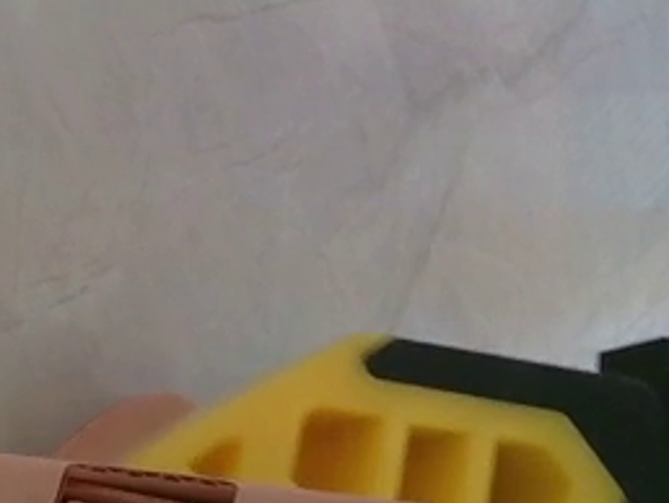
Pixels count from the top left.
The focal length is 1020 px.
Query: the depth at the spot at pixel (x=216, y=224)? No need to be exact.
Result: 8 in.
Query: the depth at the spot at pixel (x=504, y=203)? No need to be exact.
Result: 13 in.
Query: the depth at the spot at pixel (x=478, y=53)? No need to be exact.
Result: 13 in.
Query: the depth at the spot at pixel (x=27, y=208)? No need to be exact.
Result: 7 in.
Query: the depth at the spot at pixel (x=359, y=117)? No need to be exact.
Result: 10 in.
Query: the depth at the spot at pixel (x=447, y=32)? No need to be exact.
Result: 12 in.
